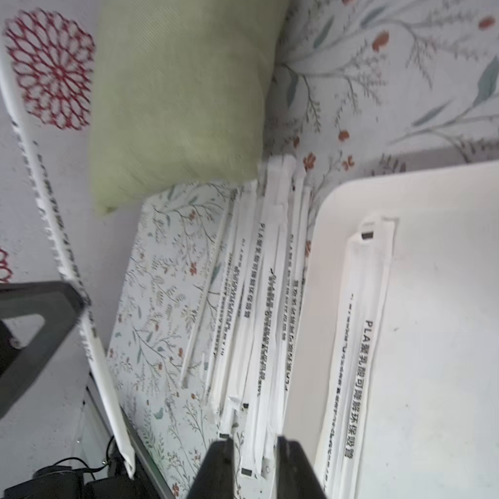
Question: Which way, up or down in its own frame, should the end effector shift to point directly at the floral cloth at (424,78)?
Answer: For pointing at the floral cloth at (424,78), the required vertical shift in the end effector's frame is up.

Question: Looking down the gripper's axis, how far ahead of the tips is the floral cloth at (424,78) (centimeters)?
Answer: In the pointing direction, the distance still to close between the jaws and the floral cloth at (424,78) is 21.4 cm.

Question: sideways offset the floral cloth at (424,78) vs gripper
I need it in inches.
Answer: For the fingers to line up with the floral cloth at (424,78), the hand should shift 4.9 in to the right.

